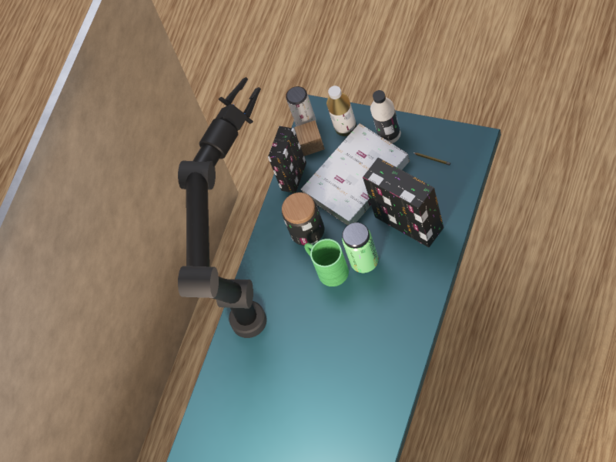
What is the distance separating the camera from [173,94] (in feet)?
14.111

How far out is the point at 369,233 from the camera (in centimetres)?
383.6

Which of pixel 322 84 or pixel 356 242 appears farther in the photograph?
pixel 322 84

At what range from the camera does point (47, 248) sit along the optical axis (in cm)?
379.2

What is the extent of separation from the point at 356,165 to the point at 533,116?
38.33 inches

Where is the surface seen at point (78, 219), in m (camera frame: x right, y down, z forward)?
(-0.541, -0.026, 3.914)

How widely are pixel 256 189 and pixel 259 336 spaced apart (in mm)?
1050

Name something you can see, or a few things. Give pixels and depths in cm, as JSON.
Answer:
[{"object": "book", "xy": [348, 172], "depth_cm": 403.9}, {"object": "bottle", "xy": [385, 117], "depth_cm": 399.1}]

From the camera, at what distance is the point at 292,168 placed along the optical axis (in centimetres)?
402.1

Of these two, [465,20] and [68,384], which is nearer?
[68,384]

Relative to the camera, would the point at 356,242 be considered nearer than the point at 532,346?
Yes

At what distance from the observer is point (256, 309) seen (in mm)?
3908

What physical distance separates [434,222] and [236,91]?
557 mm

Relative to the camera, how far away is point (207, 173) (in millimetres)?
3770

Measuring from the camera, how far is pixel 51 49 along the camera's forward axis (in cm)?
528.1

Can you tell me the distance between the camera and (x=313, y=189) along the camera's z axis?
403.5cm

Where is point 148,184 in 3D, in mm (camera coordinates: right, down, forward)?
(-408, -120, 4265)

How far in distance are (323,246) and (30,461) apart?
0.858 meters
